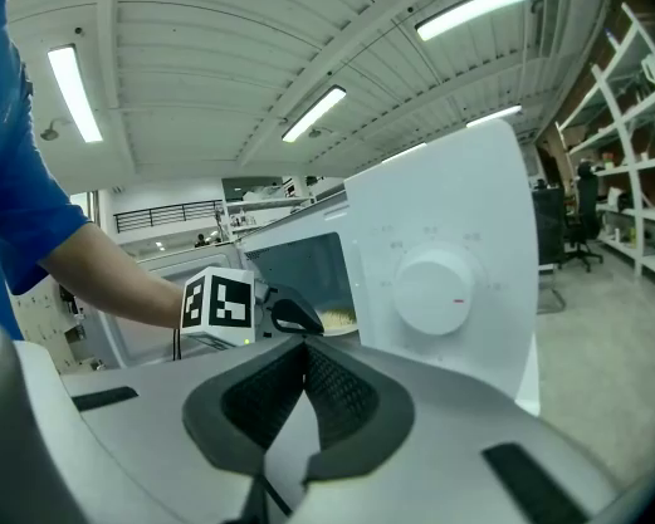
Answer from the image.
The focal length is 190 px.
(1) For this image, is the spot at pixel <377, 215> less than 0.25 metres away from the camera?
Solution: yes
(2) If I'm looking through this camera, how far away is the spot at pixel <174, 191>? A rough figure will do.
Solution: 304 centimetres
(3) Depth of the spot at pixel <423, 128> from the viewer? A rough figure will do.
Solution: 345 centimetres
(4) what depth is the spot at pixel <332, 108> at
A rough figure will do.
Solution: 239 centimetres
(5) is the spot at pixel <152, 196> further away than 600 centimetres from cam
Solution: no
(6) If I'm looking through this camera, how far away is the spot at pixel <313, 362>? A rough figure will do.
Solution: 10 centimetres
